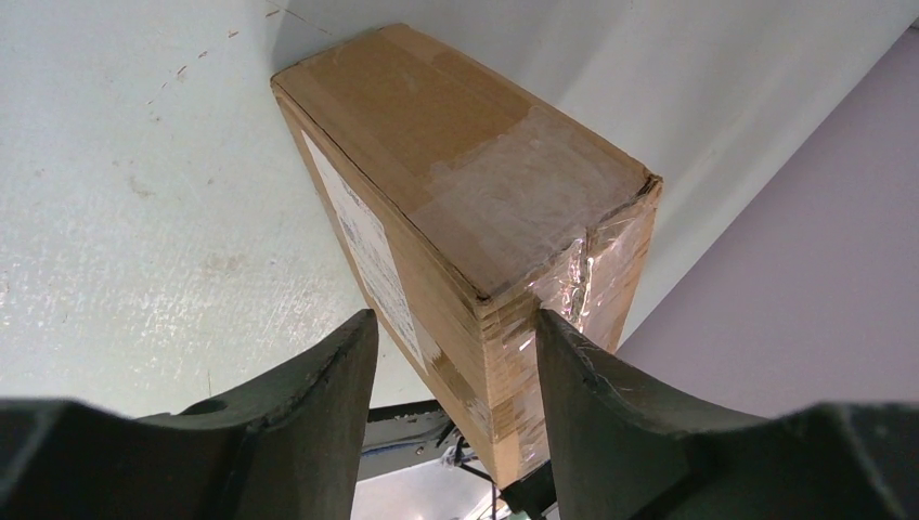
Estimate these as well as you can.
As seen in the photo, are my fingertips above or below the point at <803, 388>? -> Above.
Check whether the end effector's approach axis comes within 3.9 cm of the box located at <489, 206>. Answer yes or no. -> Yes.
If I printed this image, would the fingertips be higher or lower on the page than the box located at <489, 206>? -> Lower.
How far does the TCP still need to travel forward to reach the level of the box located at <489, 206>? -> Approximately 24 mm.
